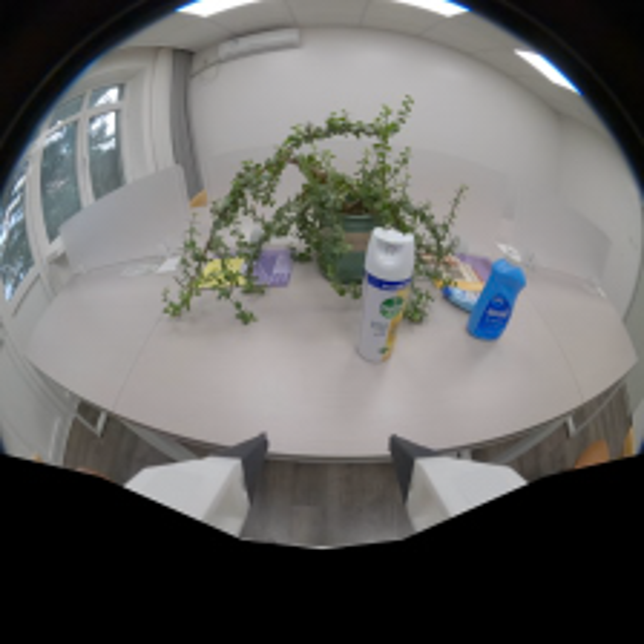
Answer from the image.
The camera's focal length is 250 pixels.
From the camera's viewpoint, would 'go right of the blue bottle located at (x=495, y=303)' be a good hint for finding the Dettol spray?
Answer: no
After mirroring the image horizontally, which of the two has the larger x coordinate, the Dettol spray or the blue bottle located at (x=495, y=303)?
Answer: the Dettol spray
